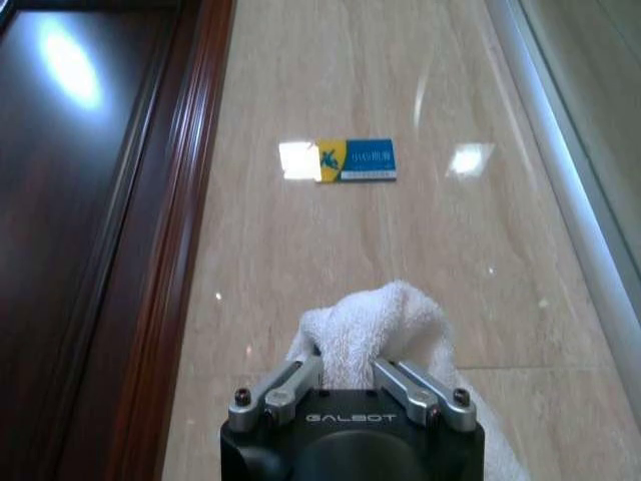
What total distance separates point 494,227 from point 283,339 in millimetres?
318

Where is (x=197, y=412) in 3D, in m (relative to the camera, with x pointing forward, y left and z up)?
(0.373, 0.143, -0.142)

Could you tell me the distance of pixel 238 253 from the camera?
45.8 centimetres

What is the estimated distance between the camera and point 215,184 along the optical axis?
20.01 inches

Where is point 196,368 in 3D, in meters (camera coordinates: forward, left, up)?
(0.394, 0.152, -0.110)

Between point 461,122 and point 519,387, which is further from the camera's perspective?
point 461,122

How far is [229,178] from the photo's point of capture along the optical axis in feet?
1.68

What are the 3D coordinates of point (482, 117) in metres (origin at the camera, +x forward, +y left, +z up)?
(0.550, -0.272, 0.165)

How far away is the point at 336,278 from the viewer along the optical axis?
439 mm

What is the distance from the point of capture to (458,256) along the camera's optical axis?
1.478 ft

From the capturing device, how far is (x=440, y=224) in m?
0.47

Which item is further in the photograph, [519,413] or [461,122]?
[461,122]

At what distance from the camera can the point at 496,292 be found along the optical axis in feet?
1.40

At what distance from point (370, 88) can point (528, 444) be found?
46.6cm

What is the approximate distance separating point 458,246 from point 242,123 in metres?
0.38

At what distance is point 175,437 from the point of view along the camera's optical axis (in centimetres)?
35.8

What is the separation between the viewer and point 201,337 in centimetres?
41.0

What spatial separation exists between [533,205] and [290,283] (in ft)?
1.19

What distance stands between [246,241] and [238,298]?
68 millimetres

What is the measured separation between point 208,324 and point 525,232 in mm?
444
